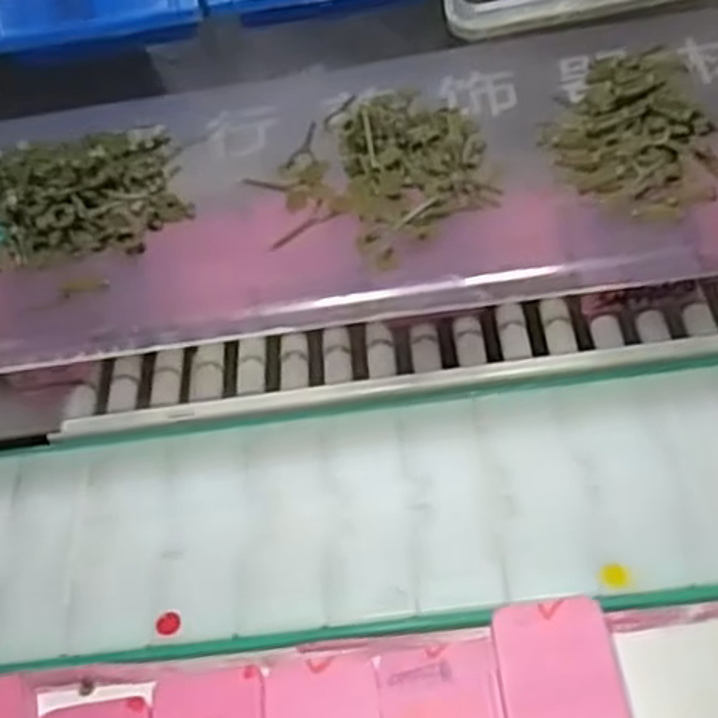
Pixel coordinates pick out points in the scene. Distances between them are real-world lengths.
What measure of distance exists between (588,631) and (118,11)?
37.9 centimetres

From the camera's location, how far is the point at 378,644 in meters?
0.400

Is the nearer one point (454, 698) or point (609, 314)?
point (454, 698)

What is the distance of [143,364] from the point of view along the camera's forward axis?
543 millimetres

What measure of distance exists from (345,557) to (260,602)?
42 millimetres

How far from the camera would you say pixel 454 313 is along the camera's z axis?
533 mm

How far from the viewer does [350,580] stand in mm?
425

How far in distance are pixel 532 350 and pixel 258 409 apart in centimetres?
14.4

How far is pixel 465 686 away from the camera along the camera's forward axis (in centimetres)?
37.8

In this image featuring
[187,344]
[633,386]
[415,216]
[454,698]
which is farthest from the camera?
[187,344]

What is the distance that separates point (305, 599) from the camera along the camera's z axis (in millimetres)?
423

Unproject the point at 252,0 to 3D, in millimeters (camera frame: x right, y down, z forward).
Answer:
(-55, -184, 512)

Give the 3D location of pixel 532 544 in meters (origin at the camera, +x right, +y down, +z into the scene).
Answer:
(0.075, 0.080, 0.424)

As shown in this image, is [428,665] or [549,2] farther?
[549,2]

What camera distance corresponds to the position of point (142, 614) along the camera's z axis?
42.9 centimetres

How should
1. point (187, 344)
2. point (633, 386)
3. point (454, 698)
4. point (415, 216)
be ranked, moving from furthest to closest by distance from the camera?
1. point (187, 344)
2. point (633, 386)
3. point (415, 216)
4. point (454, 698)

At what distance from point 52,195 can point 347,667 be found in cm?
24.3

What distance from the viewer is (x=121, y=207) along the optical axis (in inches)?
17.93

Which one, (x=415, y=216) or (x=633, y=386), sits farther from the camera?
(x=633, y=386)

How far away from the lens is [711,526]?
419 millimetres

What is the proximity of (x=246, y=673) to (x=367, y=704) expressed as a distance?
51mm

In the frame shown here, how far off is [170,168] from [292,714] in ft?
0.839

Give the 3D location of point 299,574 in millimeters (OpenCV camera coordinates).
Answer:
(-26, 94, 430)
